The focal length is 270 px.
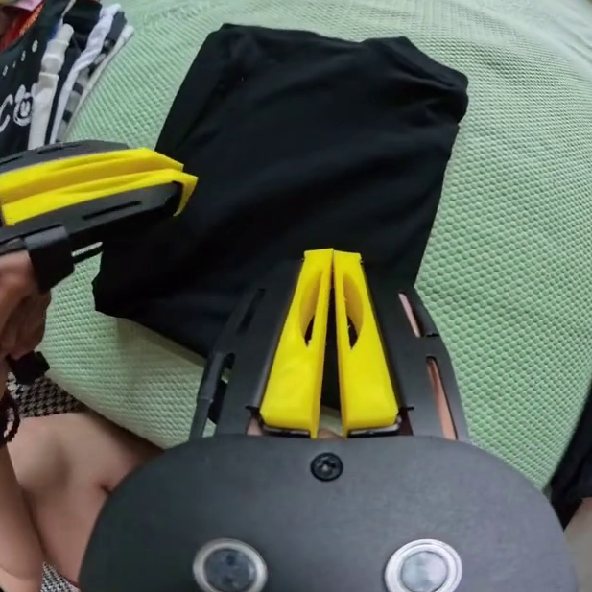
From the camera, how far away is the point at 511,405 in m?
0.203

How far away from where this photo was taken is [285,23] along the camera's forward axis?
0.773 ft

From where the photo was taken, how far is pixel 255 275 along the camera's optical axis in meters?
0.233

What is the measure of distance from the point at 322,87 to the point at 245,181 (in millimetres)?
128

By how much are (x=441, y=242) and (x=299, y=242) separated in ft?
0.425

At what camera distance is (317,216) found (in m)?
0.225

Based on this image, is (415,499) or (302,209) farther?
(302,209)

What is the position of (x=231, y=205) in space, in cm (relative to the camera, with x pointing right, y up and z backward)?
(-6.0, 8.0, -23.1)

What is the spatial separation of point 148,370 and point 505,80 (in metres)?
0.563

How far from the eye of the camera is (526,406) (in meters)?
0.200

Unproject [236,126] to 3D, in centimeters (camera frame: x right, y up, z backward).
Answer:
(-6.5, 16.6, -23.3)

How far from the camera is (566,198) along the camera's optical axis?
0.642 feet

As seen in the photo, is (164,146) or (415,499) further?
(164,146)

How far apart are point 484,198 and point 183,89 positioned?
34.1 cm

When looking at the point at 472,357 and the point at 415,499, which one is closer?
the point at 415,499

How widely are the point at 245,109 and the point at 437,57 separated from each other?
9.89 inches

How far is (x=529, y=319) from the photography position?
203 millimetres

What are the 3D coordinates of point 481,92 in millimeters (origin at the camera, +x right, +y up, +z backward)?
(221, 246, -214)

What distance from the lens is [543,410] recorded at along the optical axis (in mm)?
197

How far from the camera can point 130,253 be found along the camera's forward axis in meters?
0.233

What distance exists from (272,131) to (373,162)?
103mm
